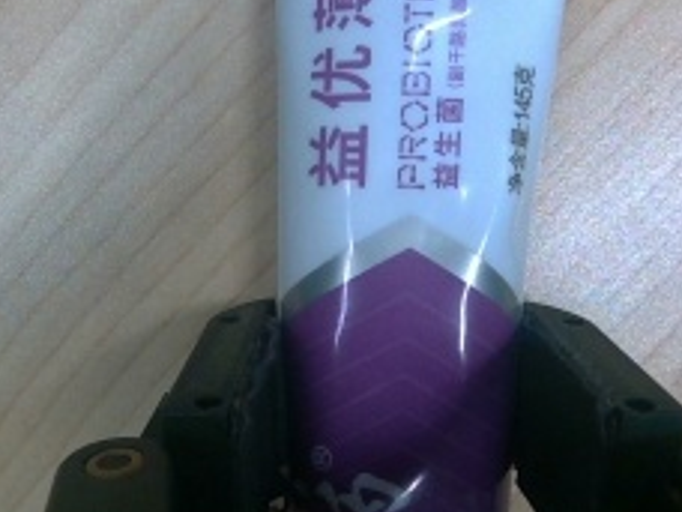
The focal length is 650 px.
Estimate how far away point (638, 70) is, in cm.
9.8
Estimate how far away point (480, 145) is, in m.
0.08
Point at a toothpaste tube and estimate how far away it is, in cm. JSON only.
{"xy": [417, 55], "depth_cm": 7.3}
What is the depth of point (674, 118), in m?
0.10
